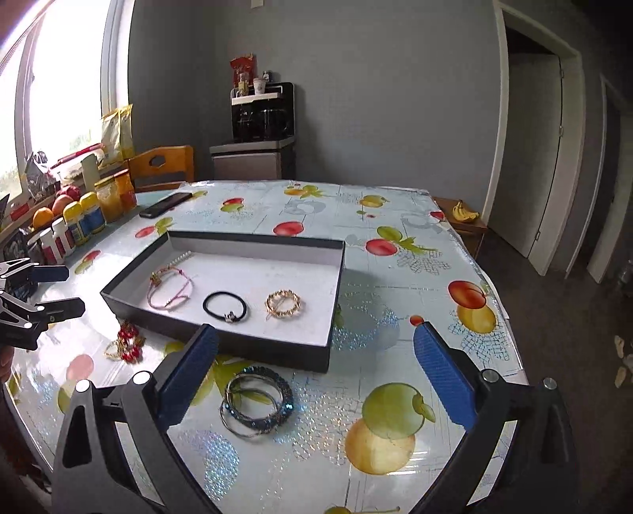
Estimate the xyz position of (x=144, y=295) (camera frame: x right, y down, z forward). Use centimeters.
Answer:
(-23.5, 5.0, 27.7)

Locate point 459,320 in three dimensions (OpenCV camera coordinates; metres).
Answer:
(0.170, 0.070, 0.241)

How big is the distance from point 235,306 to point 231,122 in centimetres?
147.4

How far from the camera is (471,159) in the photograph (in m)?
1.186

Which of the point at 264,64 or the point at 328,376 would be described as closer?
the point at 328,376

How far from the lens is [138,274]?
293 millimetres

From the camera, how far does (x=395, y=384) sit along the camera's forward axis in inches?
7.31

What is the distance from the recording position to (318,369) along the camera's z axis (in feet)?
0.650

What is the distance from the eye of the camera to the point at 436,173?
129.2cm

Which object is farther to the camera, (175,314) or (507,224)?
(507,224)

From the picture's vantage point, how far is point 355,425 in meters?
0.157

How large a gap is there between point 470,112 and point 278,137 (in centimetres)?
116.1

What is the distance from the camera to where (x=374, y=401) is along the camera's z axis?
6.85 inches

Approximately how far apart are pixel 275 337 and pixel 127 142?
118.3 centimetres

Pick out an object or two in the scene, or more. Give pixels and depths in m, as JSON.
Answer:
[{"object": "counter", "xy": [396, 435], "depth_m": 0.145}]

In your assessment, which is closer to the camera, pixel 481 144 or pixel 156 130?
pixel 156 130

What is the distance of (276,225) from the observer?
44.6cm

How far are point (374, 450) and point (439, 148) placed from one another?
151.6 cm
